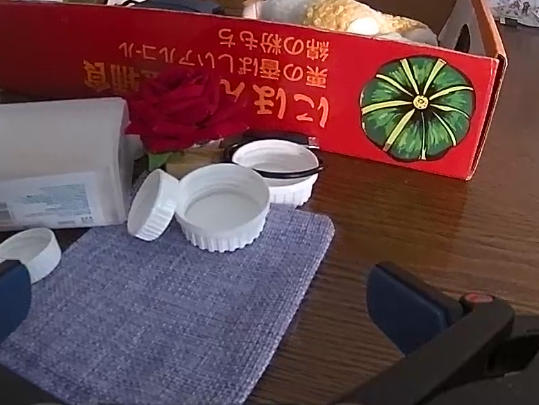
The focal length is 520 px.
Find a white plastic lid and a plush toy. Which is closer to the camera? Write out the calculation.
White plastic lid: pixel (155, 201), depth ≈ 20.3 cm
Plush toy: pixel (301, 3), depth ≈ 32.5 cm
Compare the depths: 20.3 < 32.5
Closer to the camera: white plastic lid
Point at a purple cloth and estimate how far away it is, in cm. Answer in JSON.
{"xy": [151, 323], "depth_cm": 17.6}
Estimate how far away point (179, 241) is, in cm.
21.4
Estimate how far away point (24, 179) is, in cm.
20.4
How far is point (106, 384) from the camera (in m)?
0.152
